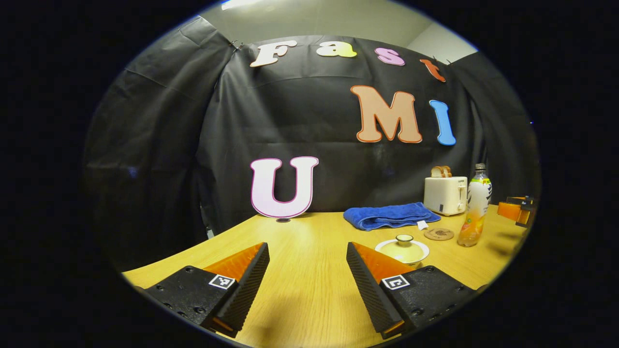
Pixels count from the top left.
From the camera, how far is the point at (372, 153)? 65.4 cm.
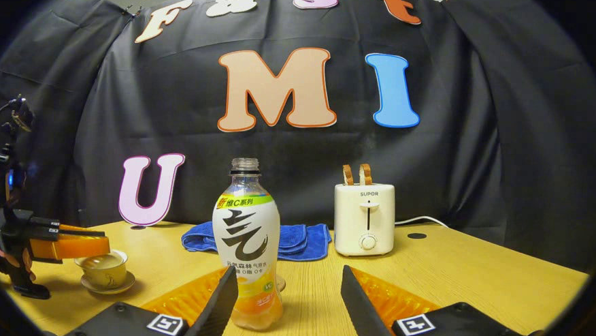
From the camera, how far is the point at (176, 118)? 66.4 cm.
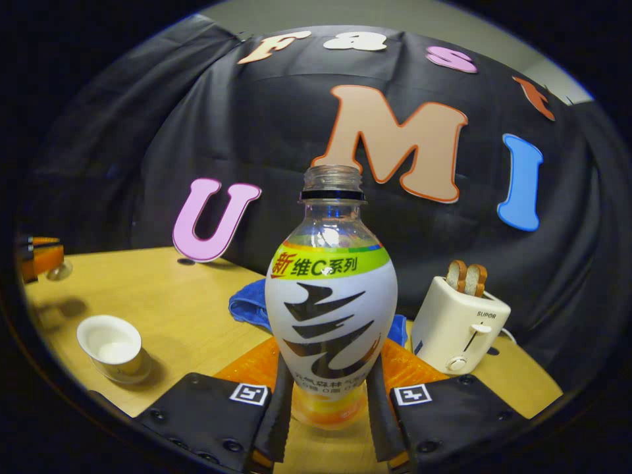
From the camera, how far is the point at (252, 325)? 32.7 cm.
